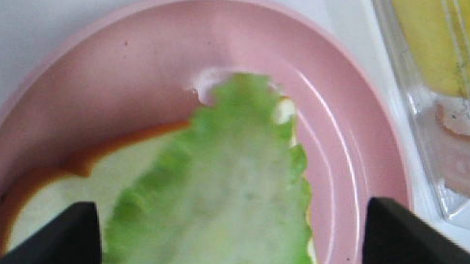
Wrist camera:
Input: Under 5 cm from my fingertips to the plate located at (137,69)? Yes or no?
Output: No.
